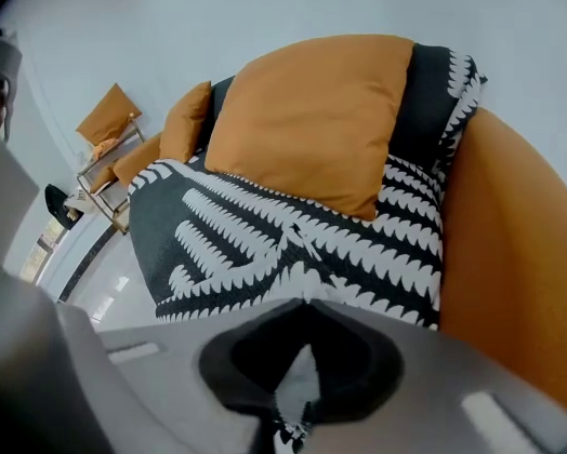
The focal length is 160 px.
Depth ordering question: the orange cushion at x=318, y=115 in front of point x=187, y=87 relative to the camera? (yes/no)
Yes
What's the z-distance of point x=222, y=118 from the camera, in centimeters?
Roughly 40.8 cm from the viewpoint.
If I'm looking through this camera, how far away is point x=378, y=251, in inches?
Somewhere near 7.6 in.
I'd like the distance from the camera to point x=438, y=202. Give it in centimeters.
Roughly 24.6 cm.
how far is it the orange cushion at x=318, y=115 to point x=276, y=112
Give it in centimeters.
~9.5 cm
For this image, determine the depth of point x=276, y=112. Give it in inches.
Its depth is about 11.2 in.
